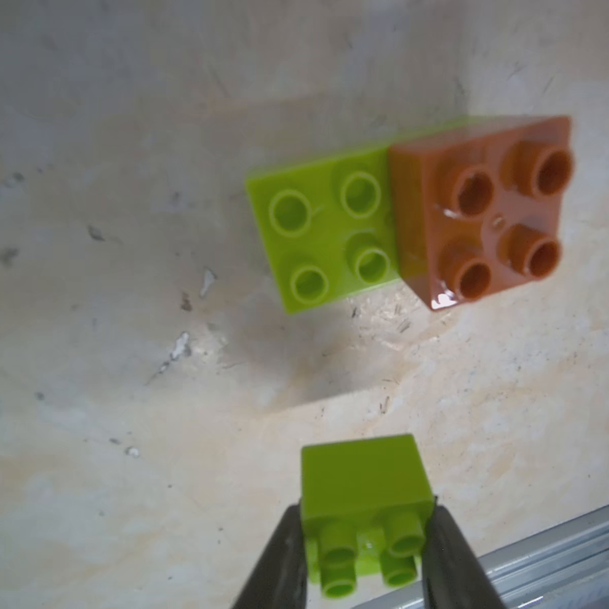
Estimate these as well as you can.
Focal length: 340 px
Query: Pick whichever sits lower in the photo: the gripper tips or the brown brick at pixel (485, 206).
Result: The gripper tips are lower in the photo.
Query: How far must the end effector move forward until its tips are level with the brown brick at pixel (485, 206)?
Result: Looks like 6 mm.
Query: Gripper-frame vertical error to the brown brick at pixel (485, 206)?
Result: In the gripper's frame, the vertical correction needed to align with the brown brick at pixel (485, 206) is 77 mm up.
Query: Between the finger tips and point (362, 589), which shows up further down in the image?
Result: In the image, point (362, 589) appears further down.
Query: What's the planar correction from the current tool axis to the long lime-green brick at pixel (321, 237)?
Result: Shift 8 mm to the left and 68 mm up.
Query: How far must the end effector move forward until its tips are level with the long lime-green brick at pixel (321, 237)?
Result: Looks like 17 mm.
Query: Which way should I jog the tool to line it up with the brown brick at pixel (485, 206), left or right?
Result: The answer is right.
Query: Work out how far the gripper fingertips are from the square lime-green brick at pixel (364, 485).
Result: 17 mm away.
